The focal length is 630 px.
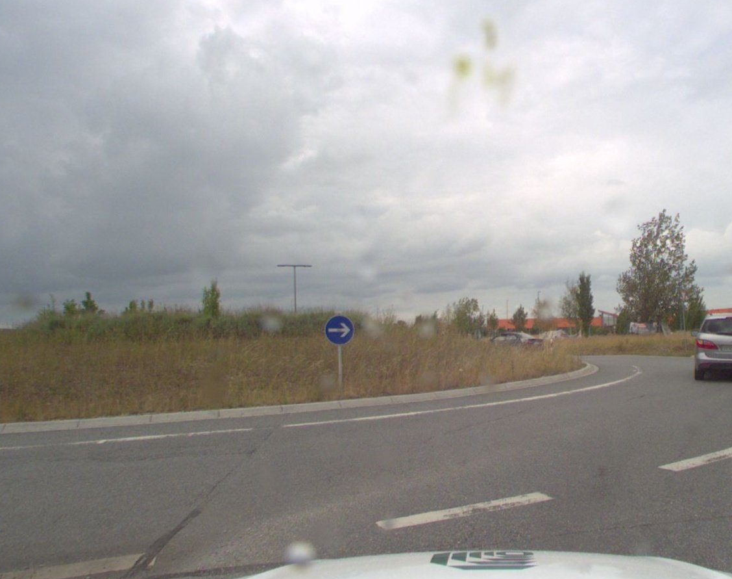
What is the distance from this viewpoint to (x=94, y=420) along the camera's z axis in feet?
34.4

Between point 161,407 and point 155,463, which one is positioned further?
point 161,407

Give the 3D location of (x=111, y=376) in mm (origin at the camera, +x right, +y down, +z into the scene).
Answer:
(-5159, 1833, 14259)

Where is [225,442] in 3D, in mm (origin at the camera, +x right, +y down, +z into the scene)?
(-1697, 1916, 8324)

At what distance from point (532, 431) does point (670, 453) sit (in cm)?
196

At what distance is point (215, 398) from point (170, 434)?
11.8 feet

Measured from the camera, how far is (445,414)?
984 cm

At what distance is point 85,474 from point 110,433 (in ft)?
8.82

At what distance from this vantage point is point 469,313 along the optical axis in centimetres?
7620

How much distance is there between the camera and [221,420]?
1030 centimetres

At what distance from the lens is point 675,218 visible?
48.1 meters

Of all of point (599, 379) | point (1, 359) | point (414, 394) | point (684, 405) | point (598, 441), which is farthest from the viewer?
point (1, 359)

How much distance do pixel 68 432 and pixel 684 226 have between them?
48.8 m

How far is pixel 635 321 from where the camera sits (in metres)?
49.6

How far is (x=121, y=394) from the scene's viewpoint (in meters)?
12.7

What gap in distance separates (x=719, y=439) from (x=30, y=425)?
32.0 ft

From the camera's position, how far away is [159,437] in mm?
8911

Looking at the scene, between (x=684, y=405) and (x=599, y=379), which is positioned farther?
(x=599, y=379)

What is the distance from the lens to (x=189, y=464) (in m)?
7.09

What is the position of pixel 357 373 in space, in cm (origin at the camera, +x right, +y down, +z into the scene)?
(-10, 195, 1472)

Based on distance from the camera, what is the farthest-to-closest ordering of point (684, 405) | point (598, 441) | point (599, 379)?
point (599, 379), point (684, 405), point (598, 441)

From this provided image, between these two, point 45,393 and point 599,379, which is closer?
point 45,393

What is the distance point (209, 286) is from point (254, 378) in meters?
7.99
